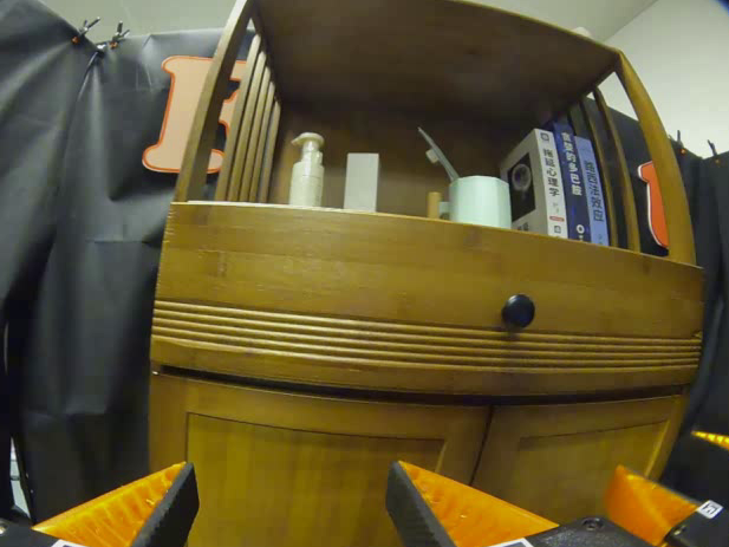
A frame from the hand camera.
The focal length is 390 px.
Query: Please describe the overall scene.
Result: A wooden cabinet with an open upper shelf, a drawer and lower doors stands in front of dark sheeting with large letters on it. Several items rest on the shelf, including a bottle, a pale cup-like container and some books. Orange gripper fingers are visible along the lower edge of the view.
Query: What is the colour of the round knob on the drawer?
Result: The round knob on the drawer is black.
Query: please estimate depth for the pump bottle at pixel [306, 170]
Report lengths in centimeters. Use a full sentence.
Result: The image puts the pump bottle at pixel [306, 170] at a depth of 48.7 centimeters.
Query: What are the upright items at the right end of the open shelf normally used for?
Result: Reading.
Query: camera to the white cup at pixel [479, 201] longer than camera to the shoe cabinet at pixel [423, 279]?
Result: Yes.
